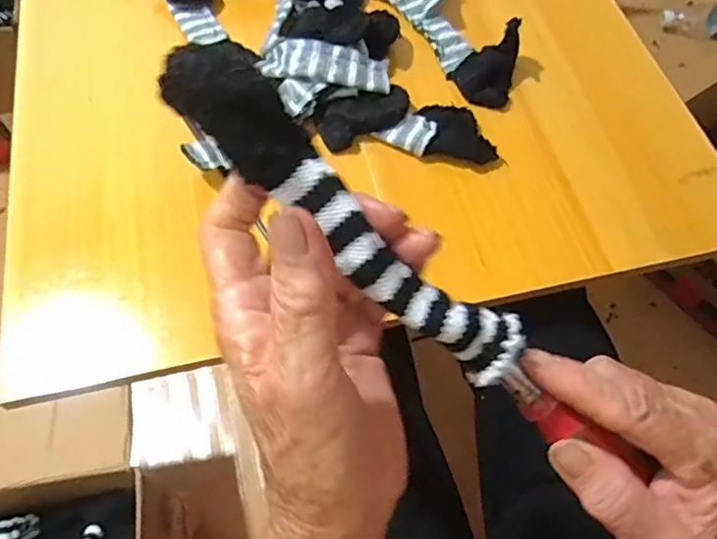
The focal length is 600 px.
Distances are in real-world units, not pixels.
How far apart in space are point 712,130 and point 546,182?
795 mm

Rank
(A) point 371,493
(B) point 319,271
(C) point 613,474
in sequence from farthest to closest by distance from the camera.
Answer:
1. (C) point 613,474
2. (A) point 371,493
3. (B) point 319,271

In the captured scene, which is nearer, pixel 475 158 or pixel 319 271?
pixel 319 271

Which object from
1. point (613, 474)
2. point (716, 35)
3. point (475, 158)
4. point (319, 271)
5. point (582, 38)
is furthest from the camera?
point (716, 35)

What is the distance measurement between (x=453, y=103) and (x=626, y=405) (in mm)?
364

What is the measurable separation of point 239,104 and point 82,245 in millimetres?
329

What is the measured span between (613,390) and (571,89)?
1.296 ft

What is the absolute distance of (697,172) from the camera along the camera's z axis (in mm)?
512

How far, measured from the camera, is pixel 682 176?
0.511m

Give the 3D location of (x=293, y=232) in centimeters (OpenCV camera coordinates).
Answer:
(-2.0, -1.1, 18.5)

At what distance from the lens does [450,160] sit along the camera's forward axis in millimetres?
508

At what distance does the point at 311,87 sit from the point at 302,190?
32.7 cm

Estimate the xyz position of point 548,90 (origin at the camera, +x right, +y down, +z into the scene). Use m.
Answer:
(0.177, -0.166, 0.555)

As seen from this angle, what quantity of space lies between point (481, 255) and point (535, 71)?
21.1 centimetres

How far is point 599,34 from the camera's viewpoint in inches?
22.98

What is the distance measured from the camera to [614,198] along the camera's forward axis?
49.6cm

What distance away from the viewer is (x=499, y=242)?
474 millimetres

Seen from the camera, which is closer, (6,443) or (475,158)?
(475,158)

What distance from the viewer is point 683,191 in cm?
50.6

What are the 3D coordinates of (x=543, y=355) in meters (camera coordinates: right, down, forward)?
(0.077, 0.036, 0.248)

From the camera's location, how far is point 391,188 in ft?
1.630

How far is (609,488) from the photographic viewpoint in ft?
0.796

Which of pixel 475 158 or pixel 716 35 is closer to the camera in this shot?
pixel 475 158
